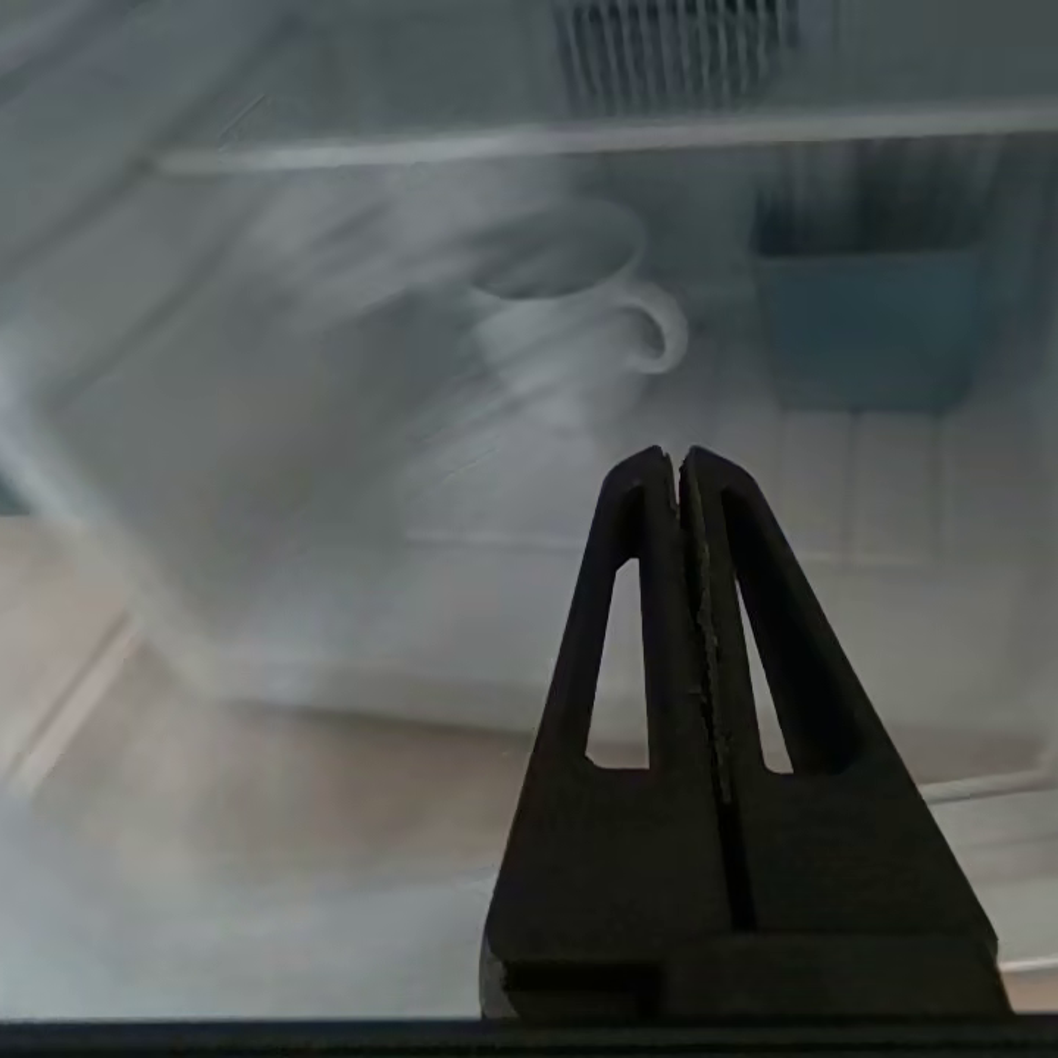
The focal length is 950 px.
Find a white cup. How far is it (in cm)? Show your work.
Location: (584, 332)
Edges: (528, 215), (620, 414)
Apparent size = √((620 − 528)² + (414 − 215)²) = 219 px
Actual size ≈ 8.8 cm
Distance from the camera = focal length × actual size / apparent size = 950 × 8.8 / 219 = 38.2 cm
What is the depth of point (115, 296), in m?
0.317
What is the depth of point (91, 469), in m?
0.318
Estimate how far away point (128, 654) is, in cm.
42.8
